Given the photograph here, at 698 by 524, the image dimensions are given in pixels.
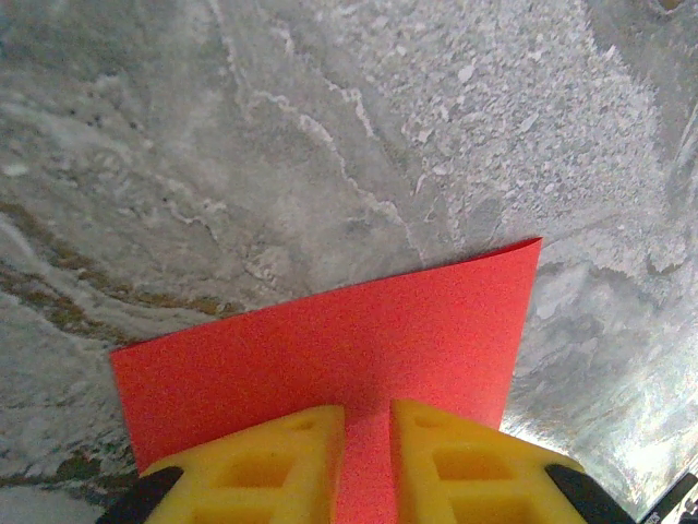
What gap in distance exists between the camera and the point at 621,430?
0.223 meters

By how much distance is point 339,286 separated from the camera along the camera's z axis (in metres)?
0.079

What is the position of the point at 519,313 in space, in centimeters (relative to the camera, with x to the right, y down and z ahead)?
(4.5, 1.4, 11.6)

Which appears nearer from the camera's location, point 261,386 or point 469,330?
point 261,386

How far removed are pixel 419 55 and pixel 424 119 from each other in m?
0.011

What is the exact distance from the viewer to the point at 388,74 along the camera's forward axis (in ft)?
0.223

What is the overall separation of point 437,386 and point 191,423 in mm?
60

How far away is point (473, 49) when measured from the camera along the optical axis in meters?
0.076

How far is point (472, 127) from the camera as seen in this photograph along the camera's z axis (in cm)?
8.2

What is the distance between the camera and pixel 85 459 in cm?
6.3

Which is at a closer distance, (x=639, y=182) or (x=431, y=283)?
(x=431, y=283)

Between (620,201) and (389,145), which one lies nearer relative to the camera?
(389,145)

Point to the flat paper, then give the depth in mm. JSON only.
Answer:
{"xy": [360, 329], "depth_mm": 84}

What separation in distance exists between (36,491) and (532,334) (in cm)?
12.0

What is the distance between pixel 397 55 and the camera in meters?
0.068

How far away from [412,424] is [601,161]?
0.285 feet

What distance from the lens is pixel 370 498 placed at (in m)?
0.110

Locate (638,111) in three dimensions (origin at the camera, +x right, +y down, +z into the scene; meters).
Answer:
(0.077, -0.041, 0.115)
